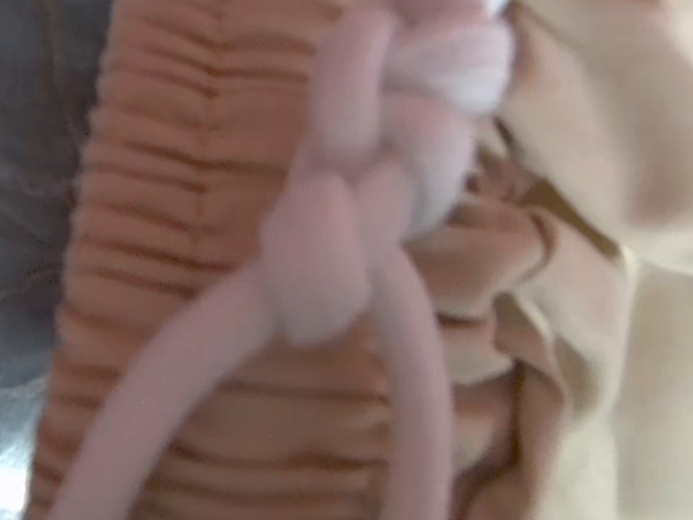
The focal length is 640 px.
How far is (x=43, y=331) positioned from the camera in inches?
4.51

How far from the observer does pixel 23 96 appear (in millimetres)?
103

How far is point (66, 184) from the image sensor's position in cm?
11.0

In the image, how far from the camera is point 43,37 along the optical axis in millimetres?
102

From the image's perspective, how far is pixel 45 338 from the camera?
11.5cm

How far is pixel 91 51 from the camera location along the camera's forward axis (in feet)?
0.348

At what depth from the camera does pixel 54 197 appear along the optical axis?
0.109 m
